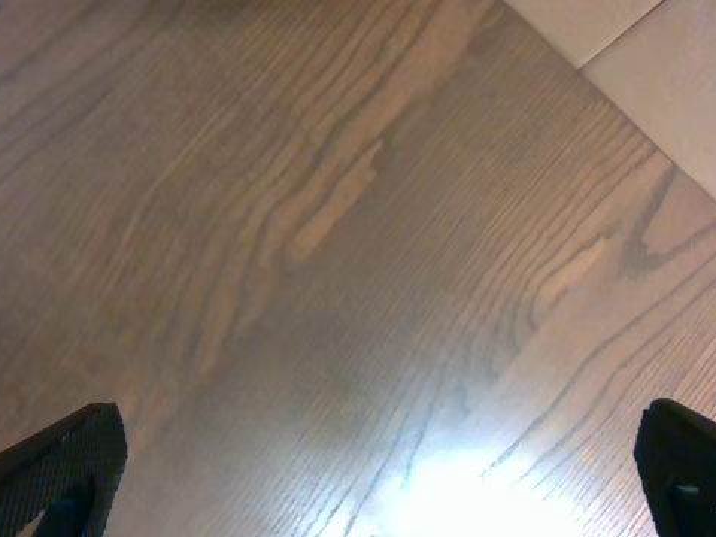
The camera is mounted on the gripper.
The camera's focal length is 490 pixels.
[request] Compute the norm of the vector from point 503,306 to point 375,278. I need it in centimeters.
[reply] approx. 10.7 cm
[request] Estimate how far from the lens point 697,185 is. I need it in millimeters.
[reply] approx. 396 mm
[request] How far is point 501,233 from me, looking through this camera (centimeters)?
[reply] approx. 38.8 cm
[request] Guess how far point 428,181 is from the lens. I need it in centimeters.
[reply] approx. 38.5 cm
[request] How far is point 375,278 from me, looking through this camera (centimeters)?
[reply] approx. 38.3 cm
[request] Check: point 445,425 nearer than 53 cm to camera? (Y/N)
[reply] Y
